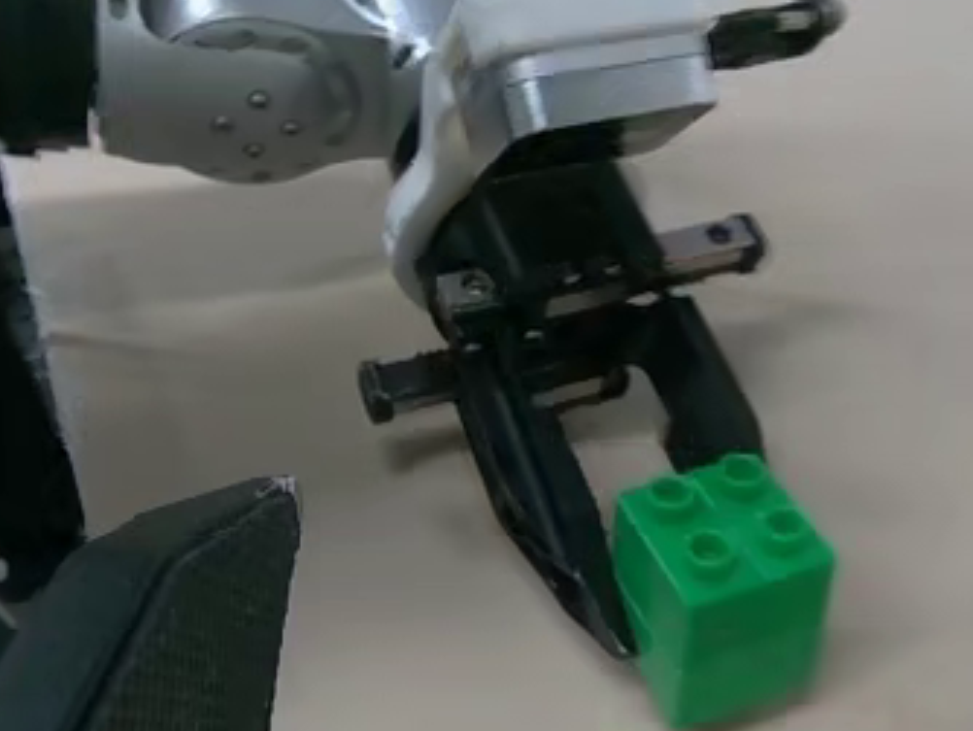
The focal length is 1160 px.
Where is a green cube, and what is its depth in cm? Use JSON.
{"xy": [721, 563], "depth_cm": 20.1}
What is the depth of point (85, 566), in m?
0.074
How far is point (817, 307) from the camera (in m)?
0.321
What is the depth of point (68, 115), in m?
0.274
